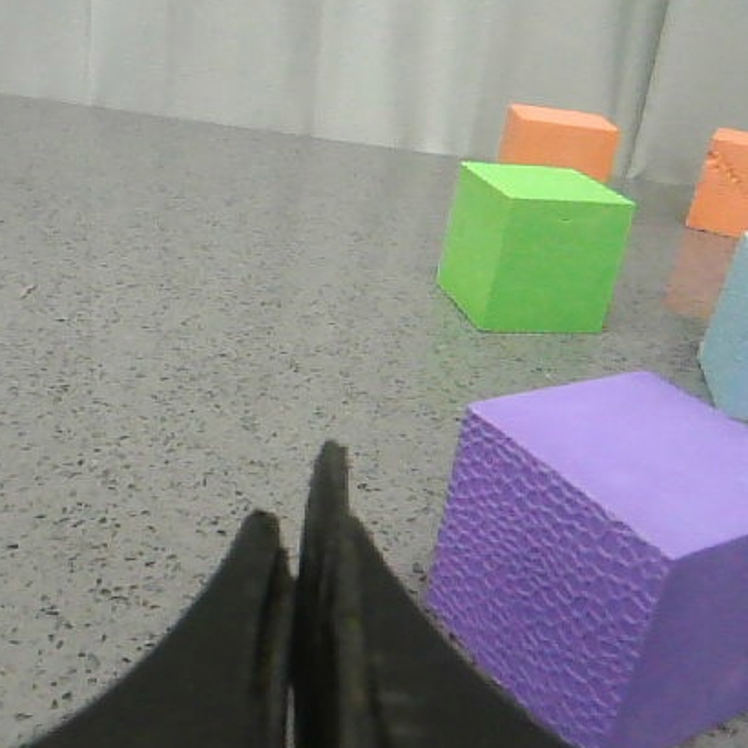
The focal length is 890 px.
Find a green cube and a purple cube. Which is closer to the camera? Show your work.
Green cube: at (533, 247), depth ≈ 38.7 cm
Purple cube: at (630, 553), depth ≈ 16.8 cm
Comparison: 16.8 < 38.7
Answer: purple cube
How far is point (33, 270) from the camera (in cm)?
40.2
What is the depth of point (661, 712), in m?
0.19
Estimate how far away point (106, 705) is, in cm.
7.2
